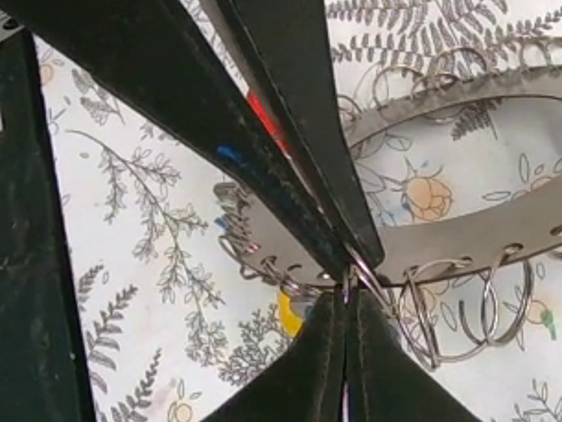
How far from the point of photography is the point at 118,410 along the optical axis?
0.969 feet

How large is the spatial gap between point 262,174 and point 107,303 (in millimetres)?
193

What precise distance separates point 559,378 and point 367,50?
0.482 ft

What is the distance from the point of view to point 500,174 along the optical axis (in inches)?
10.29

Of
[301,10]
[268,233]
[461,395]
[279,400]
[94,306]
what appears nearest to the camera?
[279,400]

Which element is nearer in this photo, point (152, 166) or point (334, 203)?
point (334, 203)

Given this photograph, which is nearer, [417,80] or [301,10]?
[301,10]

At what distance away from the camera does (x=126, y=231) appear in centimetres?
31.6

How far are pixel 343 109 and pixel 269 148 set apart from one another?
0.536 ft

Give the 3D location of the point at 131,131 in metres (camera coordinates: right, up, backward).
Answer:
(-0.065, 0.035, -0.326)

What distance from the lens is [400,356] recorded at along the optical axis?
4.08 inches

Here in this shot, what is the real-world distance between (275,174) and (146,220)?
0.186 meters

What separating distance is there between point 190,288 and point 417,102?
117 millimetres

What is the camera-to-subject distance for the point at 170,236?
0.307m

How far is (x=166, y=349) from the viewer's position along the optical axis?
0.295m

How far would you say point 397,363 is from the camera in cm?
10.0

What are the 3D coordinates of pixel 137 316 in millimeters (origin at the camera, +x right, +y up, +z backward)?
(-58, -43, -304)

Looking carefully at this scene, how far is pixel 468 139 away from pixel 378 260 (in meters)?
0.128

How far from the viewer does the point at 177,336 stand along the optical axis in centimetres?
29.5

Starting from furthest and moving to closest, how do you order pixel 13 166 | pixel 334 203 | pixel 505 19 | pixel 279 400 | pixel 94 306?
pixel 13 166
pixel 94 306
pixel 505 19
pixel 334 203
pixel 279 400

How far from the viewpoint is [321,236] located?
14.9 centimetres

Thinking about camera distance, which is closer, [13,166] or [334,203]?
[334,203]

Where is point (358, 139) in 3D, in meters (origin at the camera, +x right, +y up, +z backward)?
(0.031, 0.028, -0.284)
